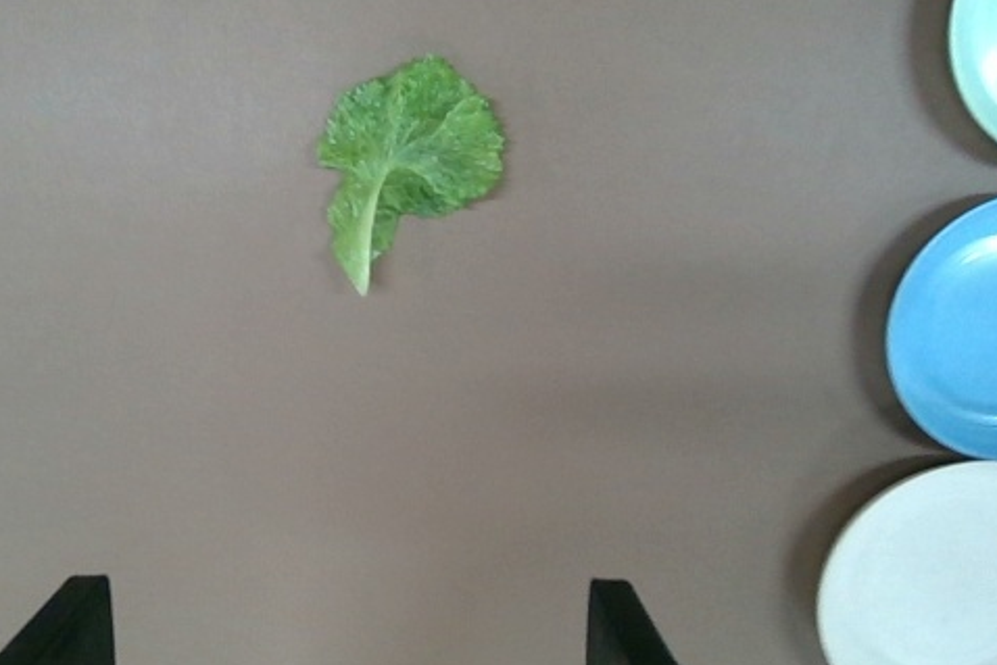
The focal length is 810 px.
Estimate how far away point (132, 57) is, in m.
0.59
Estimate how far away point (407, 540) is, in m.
0.65
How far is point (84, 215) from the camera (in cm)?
61.0
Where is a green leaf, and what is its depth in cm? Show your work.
Location: (416, 142)
Opposite edges: (328, 215), (476, 93)
Size in the image = √((476 − 328)² + (215 − 93)²) = 192 px
Real size ≈ 13.8 cm
Distance = focal length × real size ÷ size in the image = 810 × 13.8 ÷ 192 = 58.2 cm
